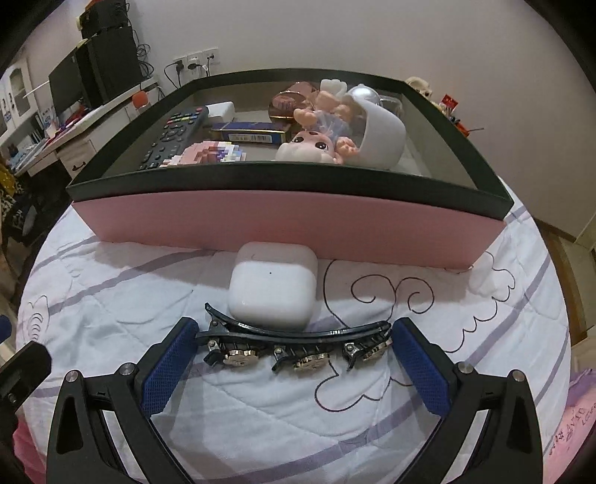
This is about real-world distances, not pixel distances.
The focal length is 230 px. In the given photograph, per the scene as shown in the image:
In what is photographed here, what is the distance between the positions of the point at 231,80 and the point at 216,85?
0.069 feet

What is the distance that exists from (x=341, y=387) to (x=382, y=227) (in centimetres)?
7.5

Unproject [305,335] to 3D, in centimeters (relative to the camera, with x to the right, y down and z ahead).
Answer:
(0.5, 3.4, 9.4)

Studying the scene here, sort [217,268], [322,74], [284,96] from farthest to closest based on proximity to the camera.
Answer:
[322,74], [284,96], [217,268]

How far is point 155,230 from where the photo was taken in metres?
0.121

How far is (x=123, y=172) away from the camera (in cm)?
15.3

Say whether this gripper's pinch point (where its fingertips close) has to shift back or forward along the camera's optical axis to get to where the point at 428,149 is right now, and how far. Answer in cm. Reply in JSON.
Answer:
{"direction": "forward", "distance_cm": 3.4}

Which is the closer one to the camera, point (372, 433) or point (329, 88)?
point (372, 433)

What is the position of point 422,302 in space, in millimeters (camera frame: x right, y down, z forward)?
(69, 25, 108)

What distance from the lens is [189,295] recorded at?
11.5 cm

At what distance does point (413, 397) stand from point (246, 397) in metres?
0.077

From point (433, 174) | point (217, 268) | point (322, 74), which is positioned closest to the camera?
point (217, 268)

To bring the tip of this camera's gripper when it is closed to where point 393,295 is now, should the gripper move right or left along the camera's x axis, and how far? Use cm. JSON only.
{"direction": "right", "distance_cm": 5.1}

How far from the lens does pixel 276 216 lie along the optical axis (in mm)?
102

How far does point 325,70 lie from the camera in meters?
0.209

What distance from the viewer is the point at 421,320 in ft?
0.334

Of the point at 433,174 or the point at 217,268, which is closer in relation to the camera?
the point at 217,268

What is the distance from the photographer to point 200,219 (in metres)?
0.109

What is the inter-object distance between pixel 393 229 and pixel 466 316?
0.069 m

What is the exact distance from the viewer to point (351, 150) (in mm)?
131

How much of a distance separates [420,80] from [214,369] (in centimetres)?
96.1

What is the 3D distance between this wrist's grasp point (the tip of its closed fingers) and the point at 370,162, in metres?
0.116

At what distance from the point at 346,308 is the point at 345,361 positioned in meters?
0.026

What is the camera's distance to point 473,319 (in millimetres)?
98

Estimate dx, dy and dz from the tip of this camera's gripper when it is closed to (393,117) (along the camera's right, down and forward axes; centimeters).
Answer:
(7.3, -13.8, 0.6)

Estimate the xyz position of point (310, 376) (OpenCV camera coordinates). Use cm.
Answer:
(0.7, 5.4, 9.2)

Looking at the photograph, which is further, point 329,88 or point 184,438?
point 329,88
